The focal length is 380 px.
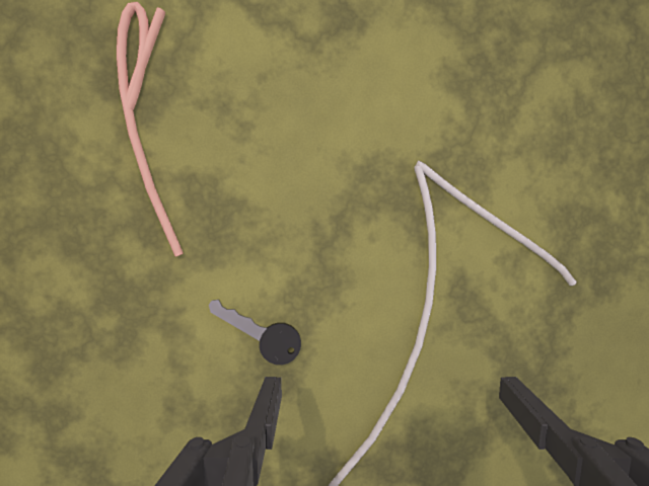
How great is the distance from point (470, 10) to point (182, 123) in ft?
0.57

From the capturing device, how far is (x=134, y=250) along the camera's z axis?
0.676ft

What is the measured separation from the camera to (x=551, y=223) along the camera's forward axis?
0.23 m

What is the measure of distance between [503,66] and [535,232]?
0.323ft

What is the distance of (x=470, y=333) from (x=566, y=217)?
0.298ft

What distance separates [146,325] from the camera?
20.9 centimetres

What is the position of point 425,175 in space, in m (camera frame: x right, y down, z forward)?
(0.058, -0.039, 0.219)

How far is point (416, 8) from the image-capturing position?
212mm

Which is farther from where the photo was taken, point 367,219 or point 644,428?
point 644,428

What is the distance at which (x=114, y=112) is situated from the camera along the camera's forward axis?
201 mm

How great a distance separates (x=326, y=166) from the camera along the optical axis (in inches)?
8.38

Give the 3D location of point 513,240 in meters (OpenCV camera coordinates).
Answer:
(0.112, -0.002, 0.226)

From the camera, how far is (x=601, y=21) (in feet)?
0.73

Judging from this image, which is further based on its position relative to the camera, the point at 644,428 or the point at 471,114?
the point at 644,428

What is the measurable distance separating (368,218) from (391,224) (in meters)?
0.01

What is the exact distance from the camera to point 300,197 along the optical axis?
213mm
